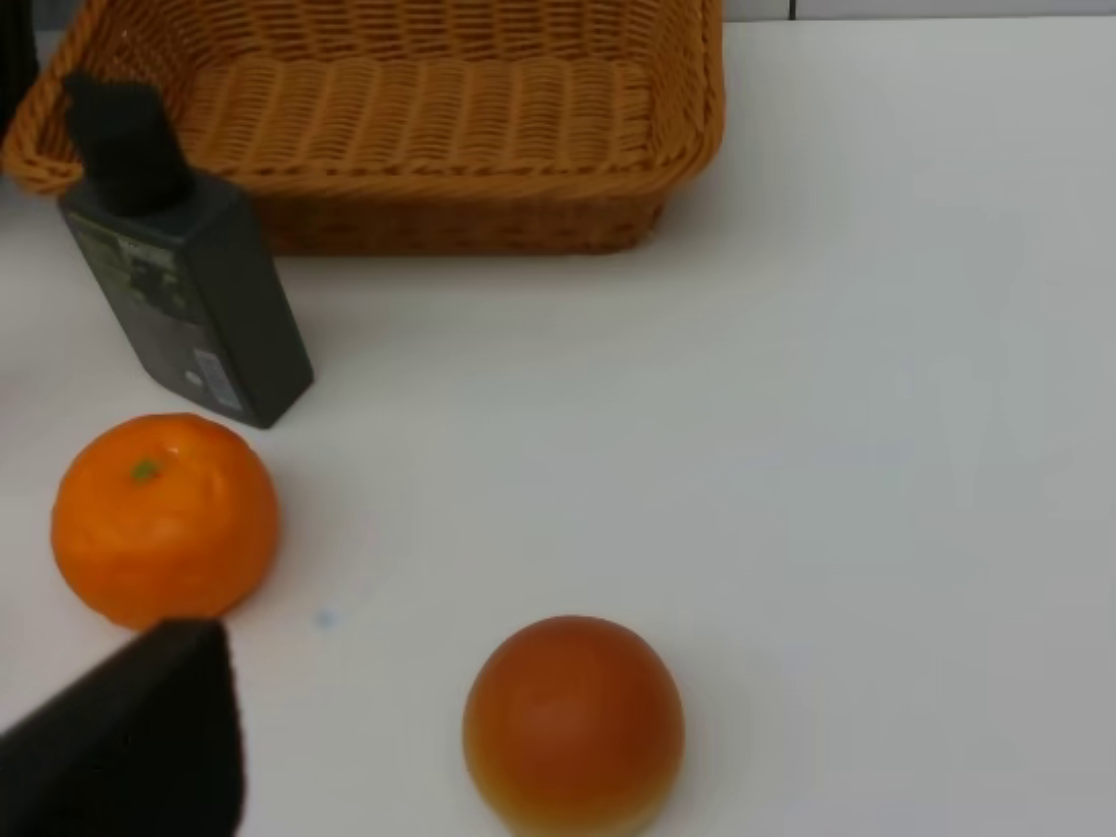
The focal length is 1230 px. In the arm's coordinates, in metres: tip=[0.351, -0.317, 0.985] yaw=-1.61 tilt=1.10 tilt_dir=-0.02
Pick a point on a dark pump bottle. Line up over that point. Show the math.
Dark pump bottle: pixel (176, 264)
Spot straight below the gripper: below the image
Gap right in the image ~ -0.174 m
Gap up in the image ~ 0.245 m
Image right, in the arm's axes = (cos(yaw), sin(yaw)) = (cos(-1.61), sin(-1.61)) = (-0.039, -0.999)
Image up, in the arm's axes = (-sin(yaw), cos(yaw)) = (0.999, -0.039)
Move = gap right * image right + gap up * image up = -0.174 * (-0.039, -0.999) + 0.245 * (0.999, -0.039) = (0.252, 0.164) m
New position = tip + move = (0.351, -0.317) + (0.252, 0.164) = (0.603, -0.153) m
Distance to move = sqrt(0.252**2 + 0.164**2) = 0.301 m
Lined up already (within 0.02 m)? 0.301 >= 0.02, so no
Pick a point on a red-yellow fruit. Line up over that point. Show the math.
Red-yellow fruit: pixel (572, 725)
Spot straight below the gripper: below the image
Gap right in the image ~ -0.038 m
Gap up in the image ~ 0.093 m
Image right, in the arm's axes = (cos(yaw), sin(yaw)) = (cos(-1.61), sin(-1.61)) = (-0.039, -0.999)
Image up, in the arm's axes = (-sin(yaw), cos(yaw)) = (0.999, -0.039)
Move = gap right * image right + gap up * image up = -0.038 * (-0.039, -0.999) + 0.093 * (0.999, -0.039) = (0.094, 0.034) m
New position = tip + move = (0.351, -0.317) + (0.094, 0.034) = (0.445, -0.283) m
Distance to move = sqrt(0.094**2 + 0.034**2) = 0.100 m
Lined up already (within 0.02 m)? 0.100 >= 0.02, so no
